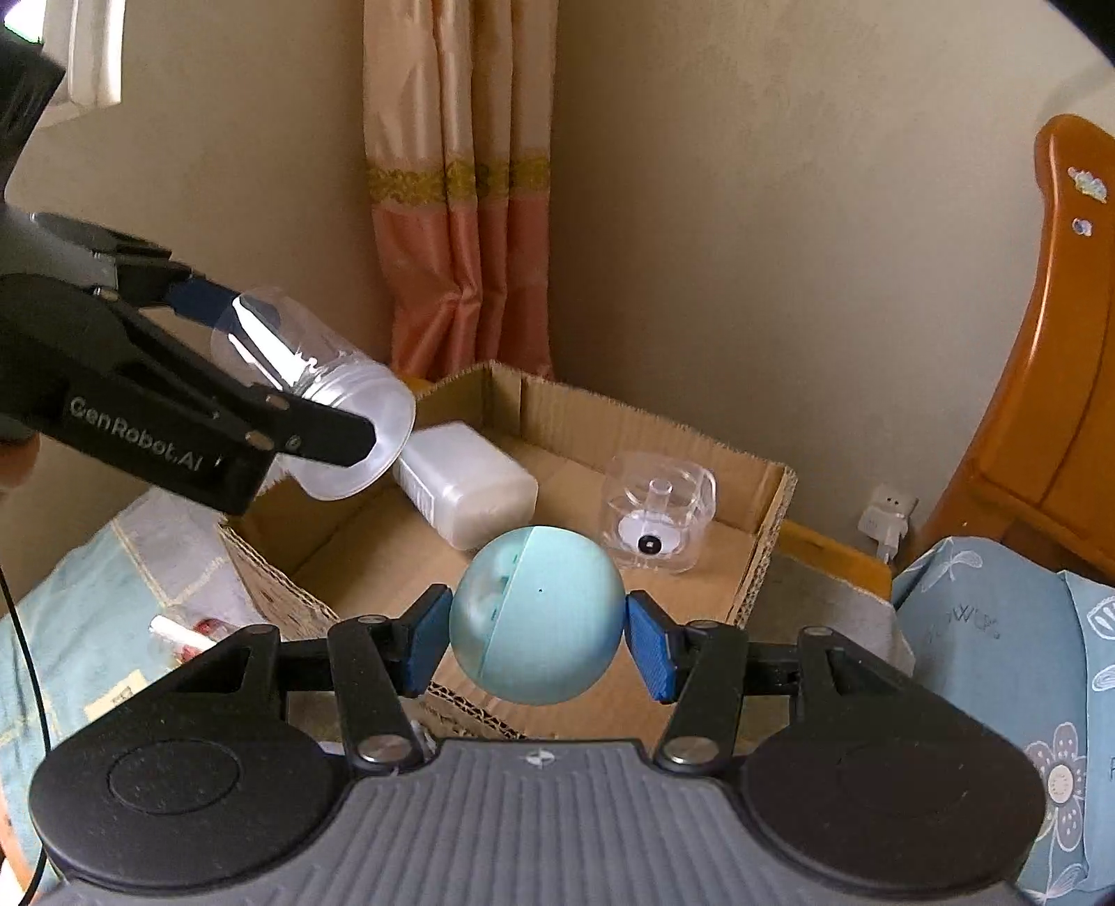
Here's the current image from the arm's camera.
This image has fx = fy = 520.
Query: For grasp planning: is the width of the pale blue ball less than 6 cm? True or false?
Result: True
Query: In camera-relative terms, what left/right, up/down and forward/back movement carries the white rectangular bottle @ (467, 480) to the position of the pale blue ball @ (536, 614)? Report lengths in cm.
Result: 4.3 to the right, 3.3 down, 18.6 back
